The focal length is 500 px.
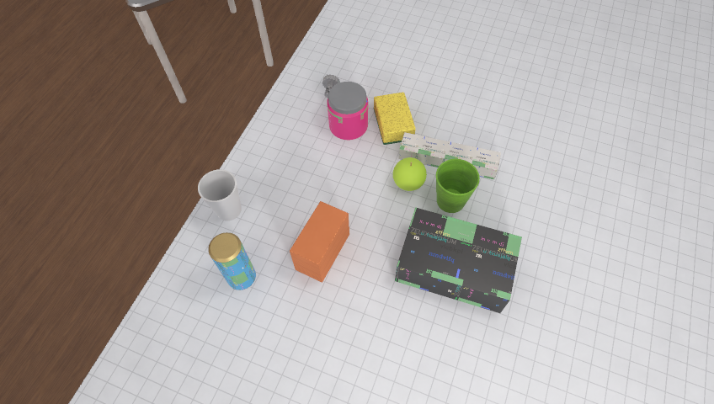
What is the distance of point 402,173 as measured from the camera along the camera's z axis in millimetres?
968

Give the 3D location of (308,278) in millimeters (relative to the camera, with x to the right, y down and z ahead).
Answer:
(-89, 139, 923)

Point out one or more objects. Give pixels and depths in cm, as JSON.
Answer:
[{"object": "can", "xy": [232, 260], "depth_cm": 80.5}, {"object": "jar", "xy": [348, 110], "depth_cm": 99.6}, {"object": "bolt", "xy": [329, 82], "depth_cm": 112.7}, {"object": "box", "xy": [448, 150], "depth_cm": 101.8}]

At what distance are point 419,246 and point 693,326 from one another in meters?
0.490

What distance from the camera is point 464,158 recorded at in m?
1.007

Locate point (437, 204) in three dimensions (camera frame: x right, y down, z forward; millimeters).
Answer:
(159, 4, 997)

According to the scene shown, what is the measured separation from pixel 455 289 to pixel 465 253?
62mm

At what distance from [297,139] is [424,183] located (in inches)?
11.37

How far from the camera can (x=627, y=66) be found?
3.852 ft

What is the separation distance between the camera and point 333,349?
2.813 feet

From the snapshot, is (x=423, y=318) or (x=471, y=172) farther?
(x=471, y=172)

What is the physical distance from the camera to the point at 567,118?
3.611 feet

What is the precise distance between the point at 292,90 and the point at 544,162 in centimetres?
57.2

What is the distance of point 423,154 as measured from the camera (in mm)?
1015

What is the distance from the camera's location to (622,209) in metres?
0.984

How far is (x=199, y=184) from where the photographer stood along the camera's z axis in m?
0.920

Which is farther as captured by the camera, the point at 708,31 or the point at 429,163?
the point at 708,31

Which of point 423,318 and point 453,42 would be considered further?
point 453,42
